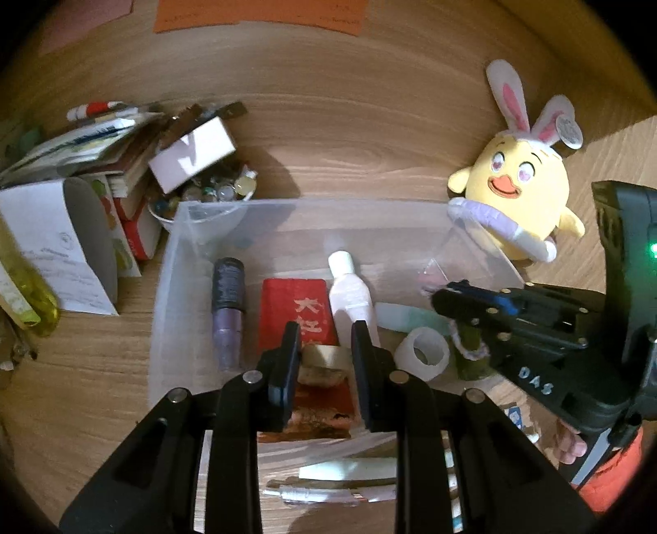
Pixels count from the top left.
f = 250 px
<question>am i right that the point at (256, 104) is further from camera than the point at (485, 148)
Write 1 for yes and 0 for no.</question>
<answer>0</answer>
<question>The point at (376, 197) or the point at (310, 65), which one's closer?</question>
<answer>point at (310, 65)</answer>
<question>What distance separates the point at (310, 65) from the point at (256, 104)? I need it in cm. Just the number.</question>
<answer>6.8</answer>
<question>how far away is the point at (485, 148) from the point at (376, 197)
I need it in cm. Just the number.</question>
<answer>18.3</answer>
